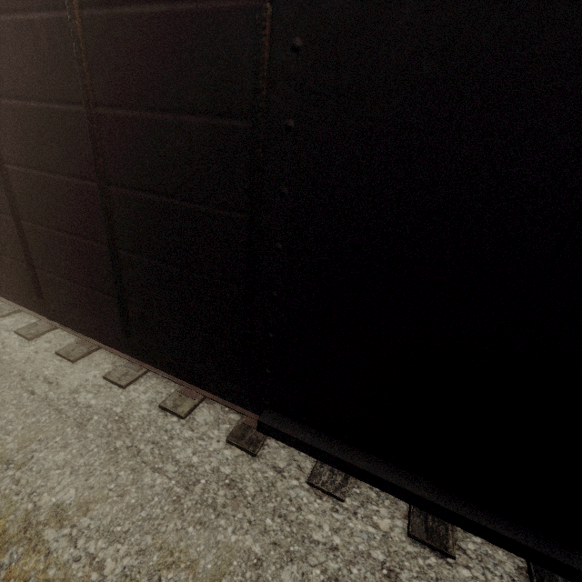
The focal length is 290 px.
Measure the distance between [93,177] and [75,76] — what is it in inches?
25.4

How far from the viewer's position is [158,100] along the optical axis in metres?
1.79

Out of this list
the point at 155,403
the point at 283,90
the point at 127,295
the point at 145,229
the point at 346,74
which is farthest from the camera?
the point at 155,403

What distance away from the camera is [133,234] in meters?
2.30

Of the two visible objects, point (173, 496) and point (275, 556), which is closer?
point (275, 556)

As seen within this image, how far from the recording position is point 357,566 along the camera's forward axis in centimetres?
259

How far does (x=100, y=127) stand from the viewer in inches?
80.6

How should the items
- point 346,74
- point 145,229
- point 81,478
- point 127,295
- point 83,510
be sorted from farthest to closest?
point 81,478
point 83,510
point 127,295
point 145,229
point 346,74

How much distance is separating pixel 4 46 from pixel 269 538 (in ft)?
15.1

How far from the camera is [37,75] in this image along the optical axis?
6.91 ft

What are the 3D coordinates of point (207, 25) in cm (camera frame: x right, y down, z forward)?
(-43, -138, 151)

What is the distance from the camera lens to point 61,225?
8.66ft

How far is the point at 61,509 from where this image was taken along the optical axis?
2803 millimetres

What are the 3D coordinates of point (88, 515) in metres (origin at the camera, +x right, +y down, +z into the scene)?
(-1.94, 2.15, 2.79)

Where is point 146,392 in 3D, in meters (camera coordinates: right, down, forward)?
(-1.98, 1.39, 3.99)

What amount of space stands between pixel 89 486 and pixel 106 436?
57 cm

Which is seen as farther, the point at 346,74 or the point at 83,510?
the point at 83,510

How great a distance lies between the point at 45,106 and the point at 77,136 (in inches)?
14.1

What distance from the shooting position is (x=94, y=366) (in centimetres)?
433

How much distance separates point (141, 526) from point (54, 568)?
68cm

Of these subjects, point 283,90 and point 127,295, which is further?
point 127,295

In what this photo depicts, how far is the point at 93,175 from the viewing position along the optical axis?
2.24m

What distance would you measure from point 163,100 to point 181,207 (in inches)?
24.9
